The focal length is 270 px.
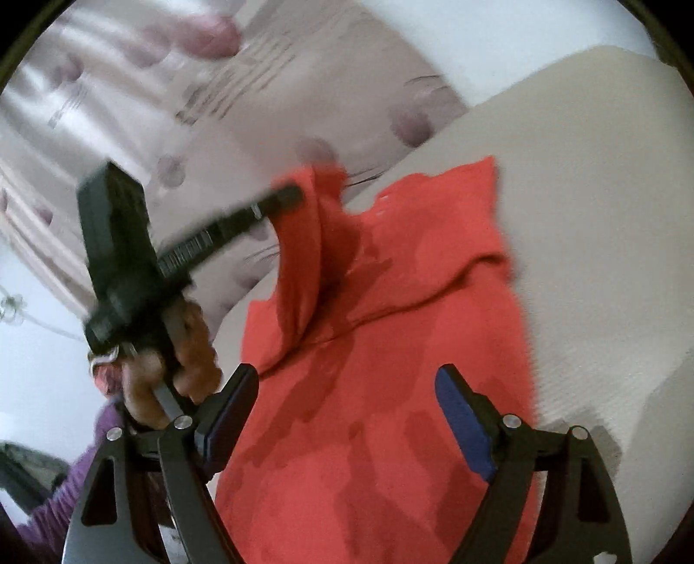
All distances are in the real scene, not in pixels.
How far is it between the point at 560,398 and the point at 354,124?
39.8 cm

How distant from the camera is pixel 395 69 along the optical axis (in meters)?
0.26

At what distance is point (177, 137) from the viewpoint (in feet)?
1.17

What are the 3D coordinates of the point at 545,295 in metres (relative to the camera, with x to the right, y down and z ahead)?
(0.124, 0.001, 0.132)

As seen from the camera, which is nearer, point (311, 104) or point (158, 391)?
point (158, 391)

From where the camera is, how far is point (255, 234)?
53.7 cm

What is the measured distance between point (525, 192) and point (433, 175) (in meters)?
0.14

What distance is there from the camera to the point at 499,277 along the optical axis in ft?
0.50

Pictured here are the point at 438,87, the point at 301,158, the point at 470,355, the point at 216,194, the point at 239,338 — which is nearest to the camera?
the point at 470,355

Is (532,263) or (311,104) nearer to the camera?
(532,263)

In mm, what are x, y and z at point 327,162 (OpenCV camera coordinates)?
(-29, -206, 380)

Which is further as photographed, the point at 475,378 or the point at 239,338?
the point at 239,338

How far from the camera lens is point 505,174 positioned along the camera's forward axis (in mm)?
205

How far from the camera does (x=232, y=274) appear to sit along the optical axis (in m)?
0.62

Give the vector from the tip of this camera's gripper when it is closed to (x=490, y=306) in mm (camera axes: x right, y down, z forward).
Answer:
(90, -29, 21)

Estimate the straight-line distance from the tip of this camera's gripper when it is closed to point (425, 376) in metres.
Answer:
0.07

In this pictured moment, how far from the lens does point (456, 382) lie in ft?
0.31

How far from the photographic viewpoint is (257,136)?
1.074 ft

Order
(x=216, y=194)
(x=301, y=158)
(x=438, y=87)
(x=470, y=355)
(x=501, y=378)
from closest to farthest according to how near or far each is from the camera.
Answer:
1. (x=501, y=378)
2. (x=470, y=355)
3. (x=438, y=87)
4. (x=301, y=158)
5. (x=216, y=194)

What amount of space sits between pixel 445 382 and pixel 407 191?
25.5 centimetres

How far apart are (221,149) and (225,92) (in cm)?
10.8

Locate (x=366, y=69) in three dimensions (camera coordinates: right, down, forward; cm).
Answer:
(2.8, -30.7, 26.7)

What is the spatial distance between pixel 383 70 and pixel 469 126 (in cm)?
14.6

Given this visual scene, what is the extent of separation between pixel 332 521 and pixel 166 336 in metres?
0.18

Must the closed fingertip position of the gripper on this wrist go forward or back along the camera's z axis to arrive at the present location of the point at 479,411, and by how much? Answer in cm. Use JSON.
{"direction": "back", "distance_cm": 5.5}

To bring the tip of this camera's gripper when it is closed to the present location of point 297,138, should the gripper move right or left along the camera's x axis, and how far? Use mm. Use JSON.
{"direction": "left", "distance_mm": 74}

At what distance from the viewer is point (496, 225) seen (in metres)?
0.19
